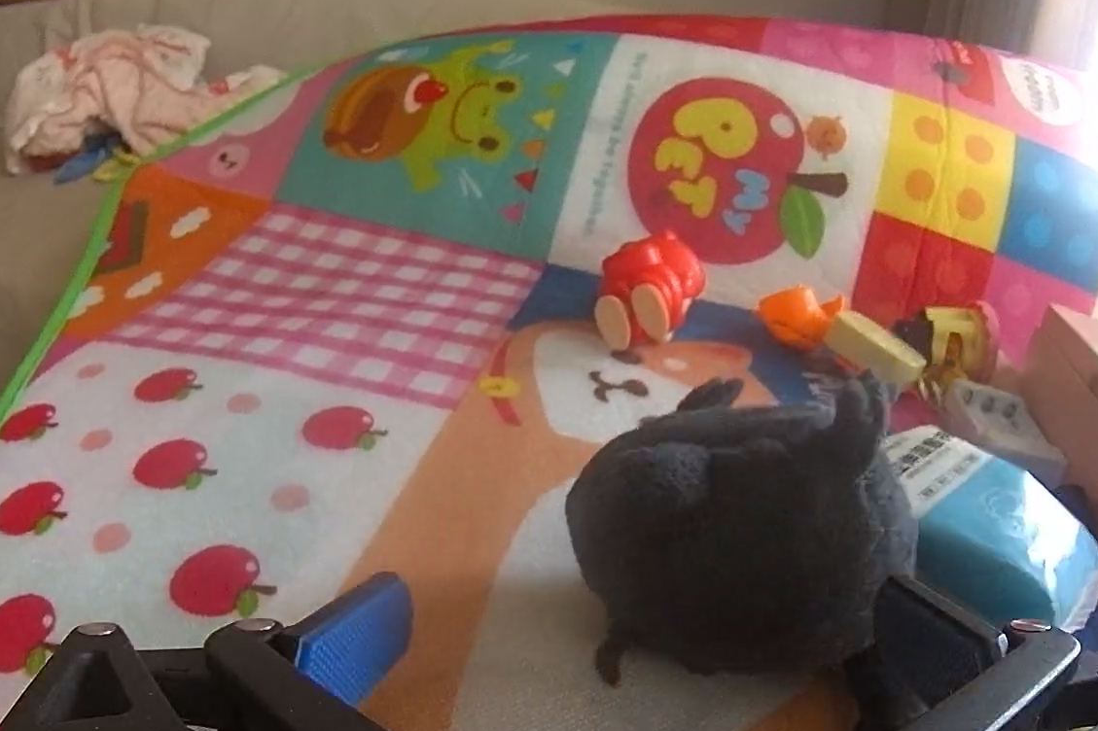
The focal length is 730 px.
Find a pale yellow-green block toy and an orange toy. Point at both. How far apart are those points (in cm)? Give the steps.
Pale yellow-green block toy: at (876, 345), depth ≈ 36.5 cm
Orange toy: at (792, 317), depth ≈ 39.1 cm
Difference across the image ≈ 4.4 cm
Depth difference = 39.1 − 36.5 = 2.6 cm
Total distance = √(difference across the image² + depth difference²) = √(4.4² + 2.6²) = 5.1 cm
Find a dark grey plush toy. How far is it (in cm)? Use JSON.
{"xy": [739, 530], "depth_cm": 16.5}
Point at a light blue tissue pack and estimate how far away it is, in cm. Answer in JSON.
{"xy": [997, 530], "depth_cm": 19.3}
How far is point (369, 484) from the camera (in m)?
0.231
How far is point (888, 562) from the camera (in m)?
0.164
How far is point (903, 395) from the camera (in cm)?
37.2
